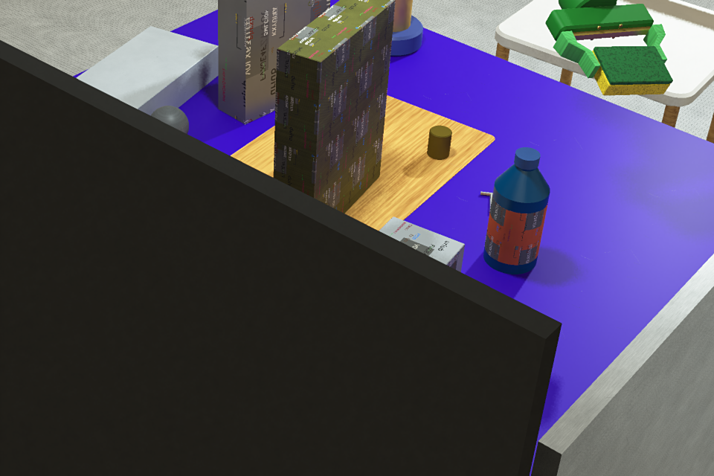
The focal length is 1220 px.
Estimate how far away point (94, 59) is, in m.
3.271
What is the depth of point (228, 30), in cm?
171.4
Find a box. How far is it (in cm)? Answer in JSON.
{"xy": [155, 70], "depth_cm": 178.6}
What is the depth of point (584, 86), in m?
3.321
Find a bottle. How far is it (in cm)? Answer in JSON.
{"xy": [517, 215], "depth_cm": 147.9}
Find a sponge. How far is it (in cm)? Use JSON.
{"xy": [631, 71], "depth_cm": 150.5}
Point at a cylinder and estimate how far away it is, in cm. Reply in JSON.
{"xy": [439, 142], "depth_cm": 171.5}
